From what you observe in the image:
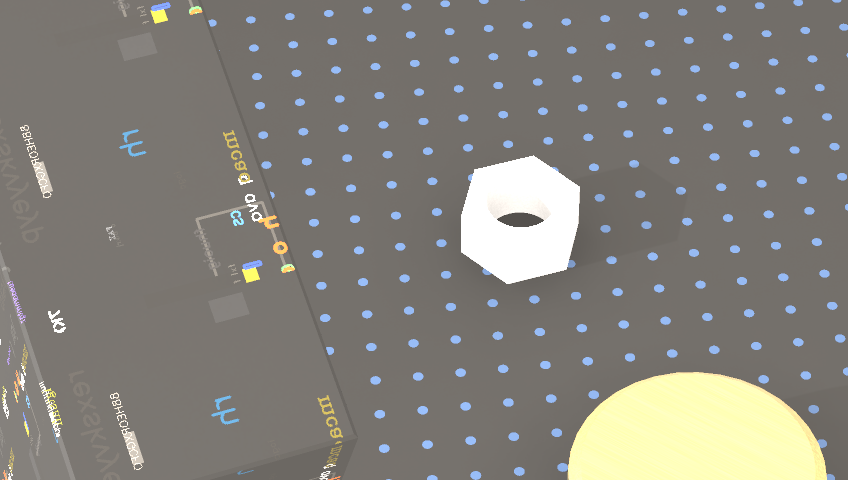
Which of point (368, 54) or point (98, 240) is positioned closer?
point (98, 240)

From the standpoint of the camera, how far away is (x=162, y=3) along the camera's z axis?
2.355 feet

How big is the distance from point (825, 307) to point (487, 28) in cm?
18.1

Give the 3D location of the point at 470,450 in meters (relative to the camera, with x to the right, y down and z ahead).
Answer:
(0.016, 0.072, 1.171)

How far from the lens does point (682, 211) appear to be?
1.240 meters

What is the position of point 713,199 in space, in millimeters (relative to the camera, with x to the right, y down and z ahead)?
(105, -15, 1244)

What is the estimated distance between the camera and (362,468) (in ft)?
3.827

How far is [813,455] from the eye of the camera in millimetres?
1125

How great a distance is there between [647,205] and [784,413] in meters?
0.133

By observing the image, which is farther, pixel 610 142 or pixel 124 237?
pixel 610 142

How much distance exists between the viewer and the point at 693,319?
1.208 m

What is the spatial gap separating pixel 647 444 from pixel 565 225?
0.366 ft

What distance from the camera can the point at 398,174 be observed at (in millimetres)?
1253

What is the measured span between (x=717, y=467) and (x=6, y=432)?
42.5 centimetres

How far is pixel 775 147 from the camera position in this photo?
4.135 ft

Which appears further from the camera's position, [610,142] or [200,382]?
[610,142]

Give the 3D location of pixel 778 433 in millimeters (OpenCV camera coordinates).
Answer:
(117, 64, 1131)

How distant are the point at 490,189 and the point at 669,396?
12.1 centimetres

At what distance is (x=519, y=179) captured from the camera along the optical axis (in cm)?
122.7

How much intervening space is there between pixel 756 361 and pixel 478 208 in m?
0.112

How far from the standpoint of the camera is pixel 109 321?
0.687 metres
